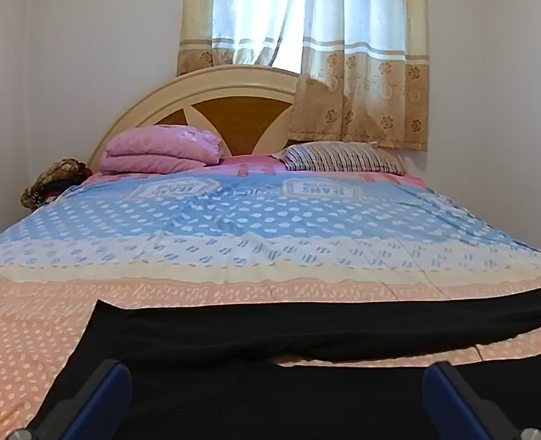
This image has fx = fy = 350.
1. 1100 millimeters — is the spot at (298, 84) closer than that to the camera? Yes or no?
No.
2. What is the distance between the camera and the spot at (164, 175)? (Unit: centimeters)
Estimated at 147.2 centimeters.
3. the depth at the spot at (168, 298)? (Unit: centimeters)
It's 55.8 centimeters away.
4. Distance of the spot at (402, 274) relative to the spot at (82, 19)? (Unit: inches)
It's about 91.4 inches.
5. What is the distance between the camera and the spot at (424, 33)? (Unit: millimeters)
The camera is 1859 millimeters from the spot at (424, 33).
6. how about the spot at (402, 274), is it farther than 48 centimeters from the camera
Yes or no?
Yes.
